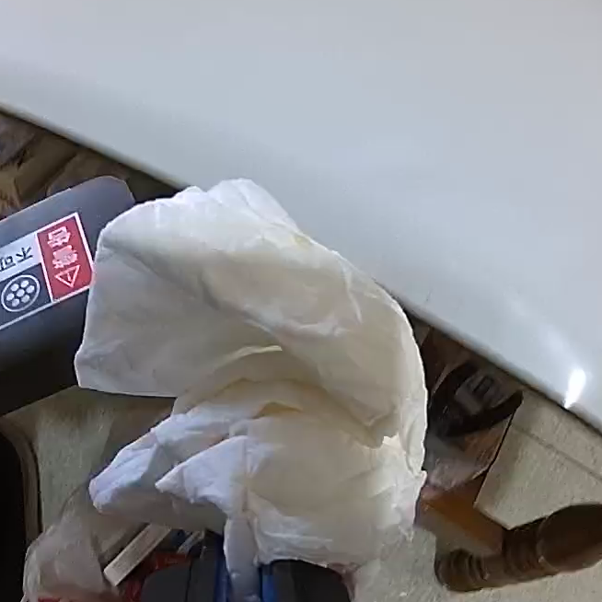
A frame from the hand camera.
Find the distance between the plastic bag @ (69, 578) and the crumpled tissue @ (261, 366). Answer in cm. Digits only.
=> 41.1
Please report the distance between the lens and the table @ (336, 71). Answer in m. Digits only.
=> 0.210
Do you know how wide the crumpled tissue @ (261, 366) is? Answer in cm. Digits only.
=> 6.9
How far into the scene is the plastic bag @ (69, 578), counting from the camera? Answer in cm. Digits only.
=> 44.5
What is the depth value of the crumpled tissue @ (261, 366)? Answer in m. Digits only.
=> 0.101
